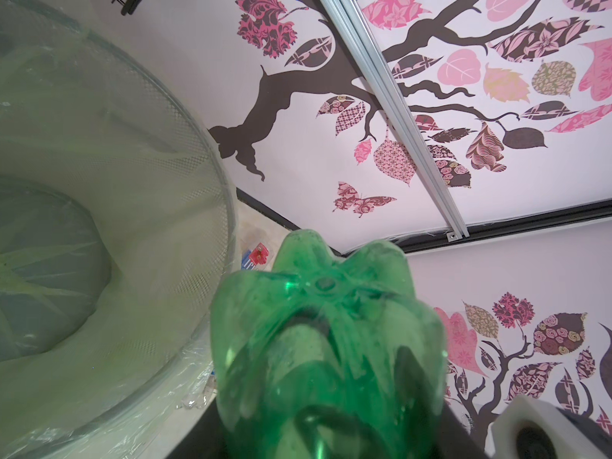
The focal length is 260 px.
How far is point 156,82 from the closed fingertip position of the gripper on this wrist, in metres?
0.26

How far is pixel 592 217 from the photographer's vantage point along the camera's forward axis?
584mm

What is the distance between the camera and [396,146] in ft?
1.70

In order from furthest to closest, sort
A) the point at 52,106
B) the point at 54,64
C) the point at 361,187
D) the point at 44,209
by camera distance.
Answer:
the point at 361,187 > the point at 44,209 > the point at 52,106 > the point at 54,64

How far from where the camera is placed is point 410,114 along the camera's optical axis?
406 millimetres

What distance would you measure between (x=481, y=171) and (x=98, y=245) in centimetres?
72.5

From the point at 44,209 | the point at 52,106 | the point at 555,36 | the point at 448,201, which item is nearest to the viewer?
the point at 52,106

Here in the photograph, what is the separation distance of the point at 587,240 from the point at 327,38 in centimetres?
75.5

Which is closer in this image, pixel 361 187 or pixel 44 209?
pixel 44 209

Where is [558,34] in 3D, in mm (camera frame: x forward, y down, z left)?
(301, -239, -331)

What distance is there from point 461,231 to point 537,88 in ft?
1.37

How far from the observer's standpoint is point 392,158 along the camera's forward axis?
1.810 ft

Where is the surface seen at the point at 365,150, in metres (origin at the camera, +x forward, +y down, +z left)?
(0.544, -0.161, -0.132)

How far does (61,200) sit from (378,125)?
513 millimetres

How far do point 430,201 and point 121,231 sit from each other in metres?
0.67

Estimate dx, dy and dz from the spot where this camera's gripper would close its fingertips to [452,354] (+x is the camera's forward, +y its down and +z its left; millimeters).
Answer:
(590, 272, -397)

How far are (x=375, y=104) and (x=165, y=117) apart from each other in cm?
33.8

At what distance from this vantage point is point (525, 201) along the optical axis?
610 mm

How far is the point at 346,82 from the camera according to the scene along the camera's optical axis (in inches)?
16.15

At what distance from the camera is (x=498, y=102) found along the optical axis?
1.299ft

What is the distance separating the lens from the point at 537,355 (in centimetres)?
57.7

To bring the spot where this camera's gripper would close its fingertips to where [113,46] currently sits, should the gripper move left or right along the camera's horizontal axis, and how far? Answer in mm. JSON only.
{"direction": "left", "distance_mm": 157}

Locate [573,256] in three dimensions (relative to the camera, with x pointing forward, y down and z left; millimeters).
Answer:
(590, 63, -663)

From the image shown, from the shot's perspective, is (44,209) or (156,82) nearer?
(156,82)

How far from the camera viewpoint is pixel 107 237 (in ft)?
1.30

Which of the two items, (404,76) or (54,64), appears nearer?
(54,64)

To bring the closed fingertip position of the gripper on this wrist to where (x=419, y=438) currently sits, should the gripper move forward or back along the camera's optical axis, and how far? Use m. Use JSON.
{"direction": "back", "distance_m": 0.038}
